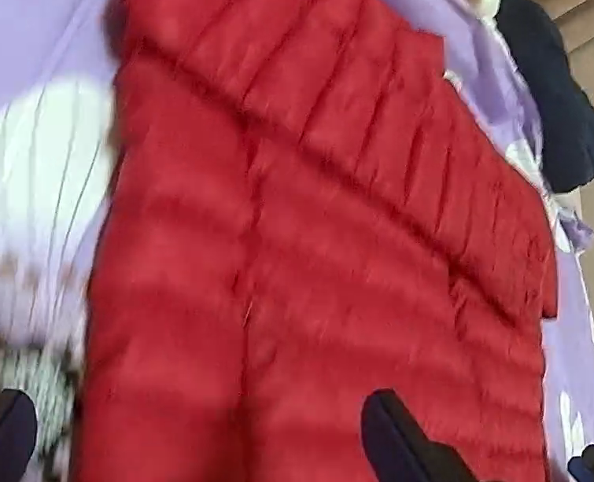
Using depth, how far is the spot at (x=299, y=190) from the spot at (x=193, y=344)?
Looks like 8.7 cm.

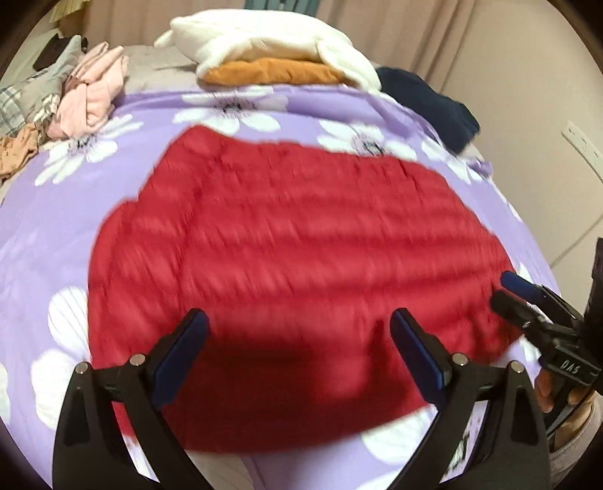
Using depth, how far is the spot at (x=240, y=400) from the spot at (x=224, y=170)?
Looks like 17.7 cm.

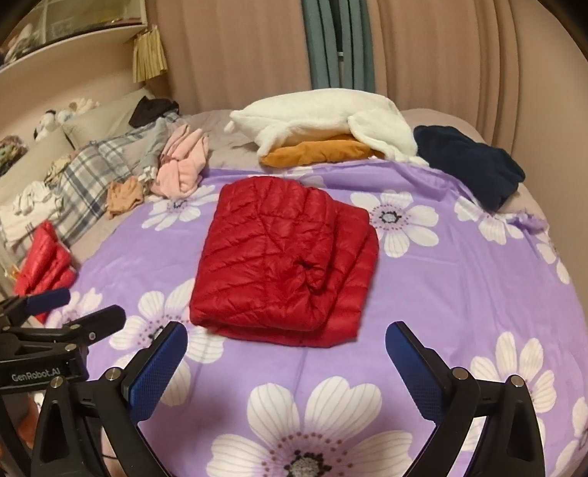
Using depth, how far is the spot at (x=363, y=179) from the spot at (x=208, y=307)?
Looks like 48.1 cm.

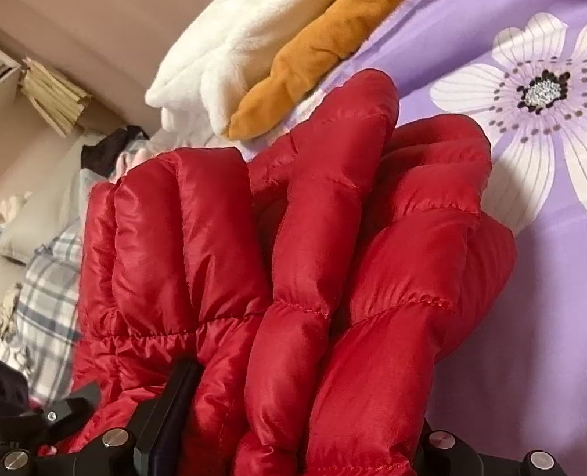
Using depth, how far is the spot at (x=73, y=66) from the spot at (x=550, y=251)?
Looks like 178.5 cm.

